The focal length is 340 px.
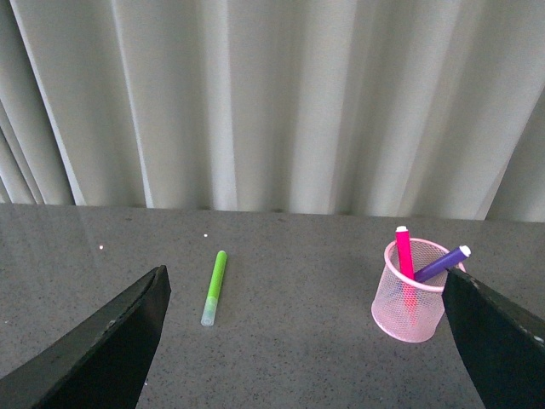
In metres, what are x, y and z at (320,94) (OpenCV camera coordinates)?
(0.076, -0.182, 0.537)

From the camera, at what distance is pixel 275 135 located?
1.955 feet

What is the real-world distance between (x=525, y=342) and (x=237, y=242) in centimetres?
52.0

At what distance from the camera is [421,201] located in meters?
0.68

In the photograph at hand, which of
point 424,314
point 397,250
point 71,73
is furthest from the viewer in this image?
point 71,73

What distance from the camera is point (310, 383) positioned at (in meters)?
0.36

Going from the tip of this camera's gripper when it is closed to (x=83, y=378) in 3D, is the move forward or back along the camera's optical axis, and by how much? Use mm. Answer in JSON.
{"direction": "back", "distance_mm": 39}

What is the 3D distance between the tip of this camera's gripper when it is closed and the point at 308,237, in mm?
501

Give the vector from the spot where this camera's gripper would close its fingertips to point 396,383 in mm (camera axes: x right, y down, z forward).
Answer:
(126, 169, 266)

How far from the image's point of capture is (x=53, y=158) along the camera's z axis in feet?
2.02

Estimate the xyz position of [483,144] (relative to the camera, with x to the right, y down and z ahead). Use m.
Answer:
(0.371, -0.114, 0.593)

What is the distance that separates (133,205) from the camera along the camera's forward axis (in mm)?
712

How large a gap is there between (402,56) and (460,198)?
30.5 centimetres

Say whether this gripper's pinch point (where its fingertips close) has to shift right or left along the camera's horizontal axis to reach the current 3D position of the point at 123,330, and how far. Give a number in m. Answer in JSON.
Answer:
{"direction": "left", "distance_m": 0.042}

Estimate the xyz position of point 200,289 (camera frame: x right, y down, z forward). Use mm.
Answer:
(-101, 112, 478)

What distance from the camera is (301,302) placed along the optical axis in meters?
0.46

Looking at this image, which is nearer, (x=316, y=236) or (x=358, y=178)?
(x=316, y=236)

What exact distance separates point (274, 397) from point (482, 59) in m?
0.58

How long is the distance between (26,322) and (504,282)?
2.192 ft

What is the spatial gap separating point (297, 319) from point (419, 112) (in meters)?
0.38

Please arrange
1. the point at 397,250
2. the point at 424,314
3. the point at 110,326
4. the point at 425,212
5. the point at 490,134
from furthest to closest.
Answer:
the point at 425,212
the point at 490,134
the point at 397,250
the point at 424,314
the point at 110,326

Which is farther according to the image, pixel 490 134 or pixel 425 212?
pixel 425 212

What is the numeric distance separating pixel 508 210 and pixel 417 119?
0.32m

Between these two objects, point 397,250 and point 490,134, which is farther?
point 490,134

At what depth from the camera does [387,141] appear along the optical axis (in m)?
0.59

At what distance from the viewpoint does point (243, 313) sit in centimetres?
44.2

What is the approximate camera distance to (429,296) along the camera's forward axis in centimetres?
37.0
